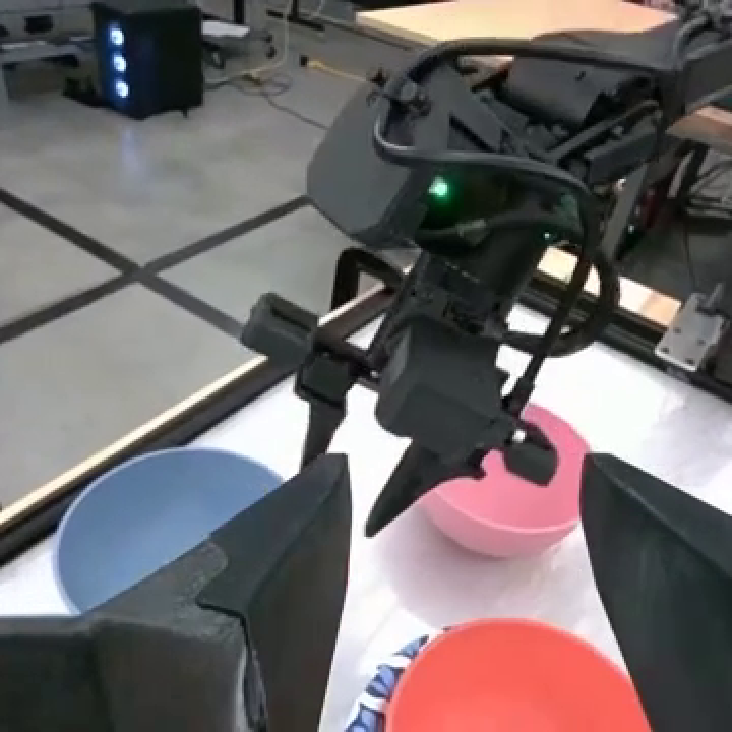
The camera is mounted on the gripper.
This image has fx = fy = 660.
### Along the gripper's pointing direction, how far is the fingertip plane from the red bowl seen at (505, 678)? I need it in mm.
Roughly 204 millimeters

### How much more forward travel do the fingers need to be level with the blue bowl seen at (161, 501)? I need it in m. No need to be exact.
Roughly 0.32 meters

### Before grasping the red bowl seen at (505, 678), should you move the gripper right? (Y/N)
Y

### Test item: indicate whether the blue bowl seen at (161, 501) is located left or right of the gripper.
Left

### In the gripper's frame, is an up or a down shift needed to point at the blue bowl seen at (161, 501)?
Down

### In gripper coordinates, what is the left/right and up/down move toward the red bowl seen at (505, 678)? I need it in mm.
48 millimeters to the right, 244 millimeters down

